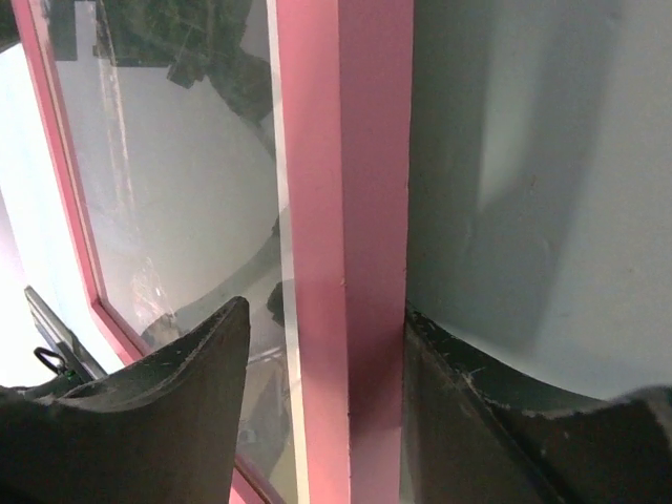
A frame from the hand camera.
Does the point at (17, 225) appear closer to the camera than the point at (296, 42) in this picture? Reply YES or NO.

NO

Of the point at (532, 399) and the point at (326, 352), which has the smaller depth?

The point at (532, 399) is nearer.

What distance separates the point at (355, 133) from the camera?

It's about 0.092 metres away.

Estimate the camera's range to the point at (395, 314).

Close to 0.110 metres.

How far is the point at (326, 352) from the point at (395, 314)?

Somewhere around 0.019 metres.

The point at (532, 399) to the point at (569, 218), how far?

They're about 0.048 metres apart.

